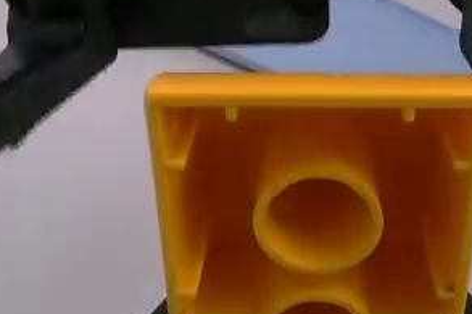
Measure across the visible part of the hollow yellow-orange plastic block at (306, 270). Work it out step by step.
Actual span ≈ 3.3 cm
Edges: (166, 270), (467, 270)
Span in the image = 467 − 166 = 301 px
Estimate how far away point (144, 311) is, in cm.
35.1
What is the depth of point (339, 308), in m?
0.080
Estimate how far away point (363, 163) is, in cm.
6.9
